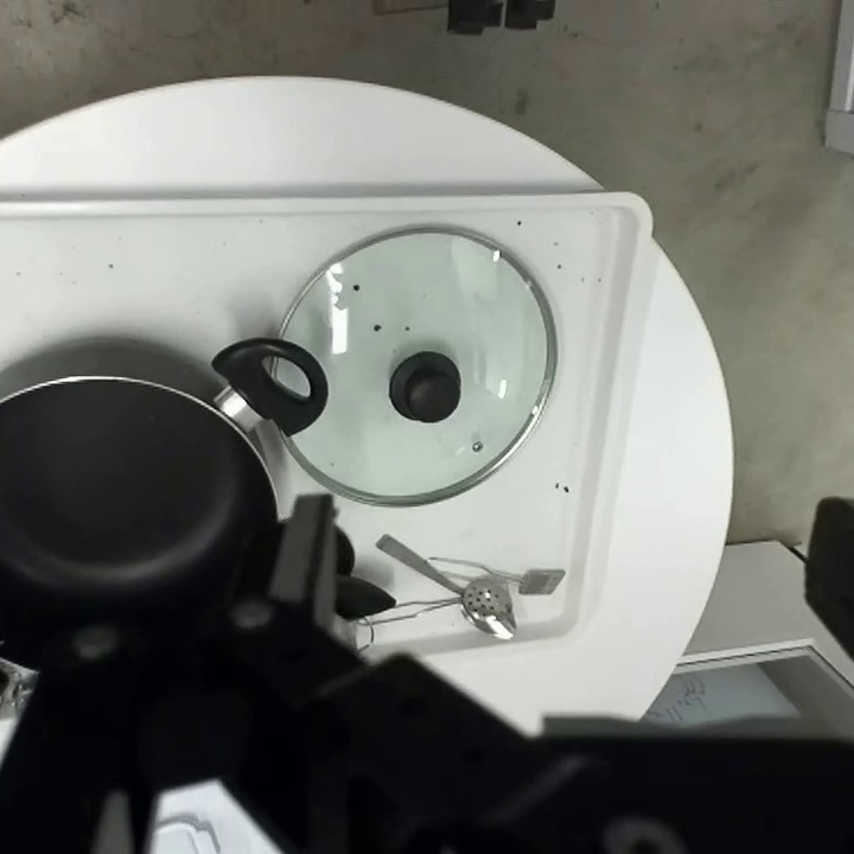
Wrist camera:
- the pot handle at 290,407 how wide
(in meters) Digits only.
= 0.072
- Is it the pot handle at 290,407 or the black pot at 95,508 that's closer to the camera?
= pot handle
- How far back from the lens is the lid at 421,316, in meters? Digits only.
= 0.718
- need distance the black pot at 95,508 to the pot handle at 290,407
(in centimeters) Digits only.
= 22.5
